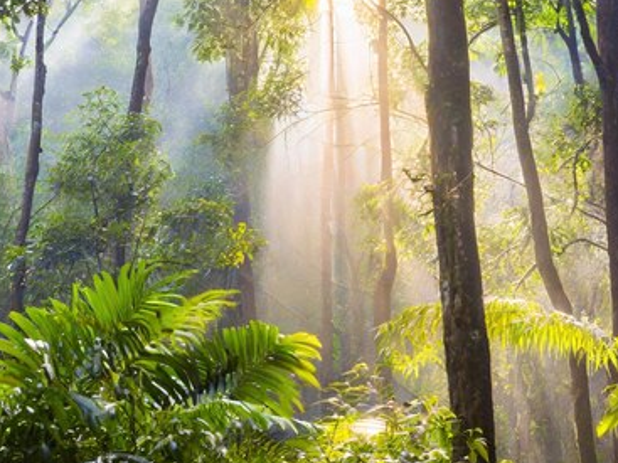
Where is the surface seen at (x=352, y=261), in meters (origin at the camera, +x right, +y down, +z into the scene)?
(1.00, 0.70, 30.76)

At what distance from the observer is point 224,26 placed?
18518mm

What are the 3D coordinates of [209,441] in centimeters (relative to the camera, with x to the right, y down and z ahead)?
(-35, 75, 475)

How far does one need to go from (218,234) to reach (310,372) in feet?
38.0

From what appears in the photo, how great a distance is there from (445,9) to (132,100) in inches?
501

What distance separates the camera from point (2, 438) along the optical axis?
4626mm

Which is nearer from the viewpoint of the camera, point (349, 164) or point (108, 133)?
point (108, 133)

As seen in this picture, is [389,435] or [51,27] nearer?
[389,435]

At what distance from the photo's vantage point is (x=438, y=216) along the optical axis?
279 inches

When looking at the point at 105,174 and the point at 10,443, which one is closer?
the point at 10,443

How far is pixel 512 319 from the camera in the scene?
8.23 metres

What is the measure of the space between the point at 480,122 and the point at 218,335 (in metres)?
12.8

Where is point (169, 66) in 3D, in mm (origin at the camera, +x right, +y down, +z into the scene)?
(-4903, -5790, 46836)

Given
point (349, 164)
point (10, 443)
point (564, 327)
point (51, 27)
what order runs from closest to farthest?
1. point (10, 443)
2. point (564, 327)
3. point (349, 164)
4. point (51, 27)

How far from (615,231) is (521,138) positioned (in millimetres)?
1711

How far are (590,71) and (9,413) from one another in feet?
126

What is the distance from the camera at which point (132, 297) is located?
5.17 m

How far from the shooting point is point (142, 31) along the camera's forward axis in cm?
1995

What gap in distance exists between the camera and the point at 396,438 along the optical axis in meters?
6.13

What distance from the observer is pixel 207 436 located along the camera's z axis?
187 inches

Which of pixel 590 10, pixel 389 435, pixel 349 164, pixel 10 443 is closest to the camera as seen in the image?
pixel 10 443

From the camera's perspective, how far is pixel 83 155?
59.3 feet

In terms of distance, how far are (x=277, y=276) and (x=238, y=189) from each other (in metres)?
9.72
